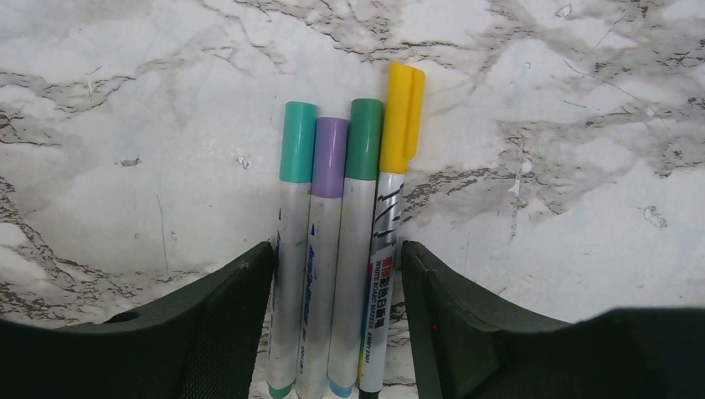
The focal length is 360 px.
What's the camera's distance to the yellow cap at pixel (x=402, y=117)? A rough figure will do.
Its depth is about 0.13m.
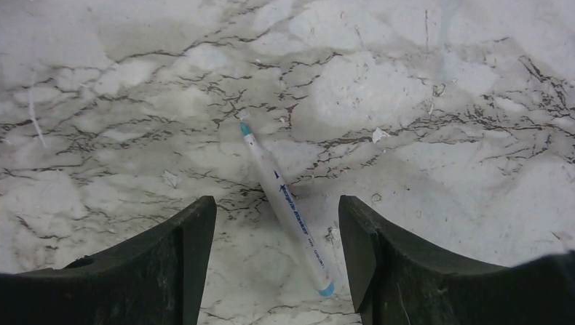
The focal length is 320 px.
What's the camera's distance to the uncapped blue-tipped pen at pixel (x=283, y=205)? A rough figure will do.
Its depth is about 0.19m.
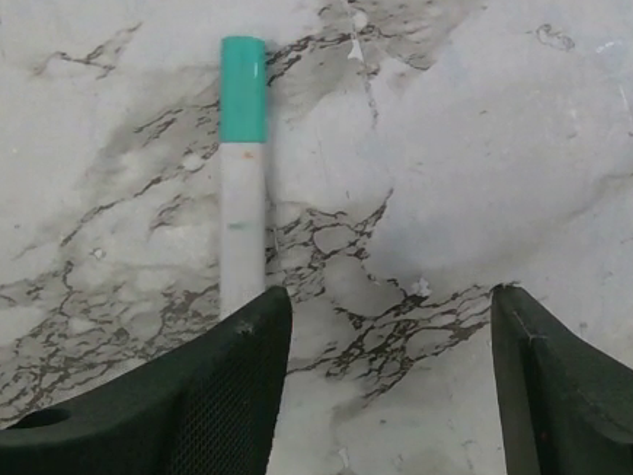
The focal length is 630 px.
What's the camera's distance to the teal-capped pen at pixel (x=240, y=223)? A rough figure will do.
Its depth is about 0.20m.
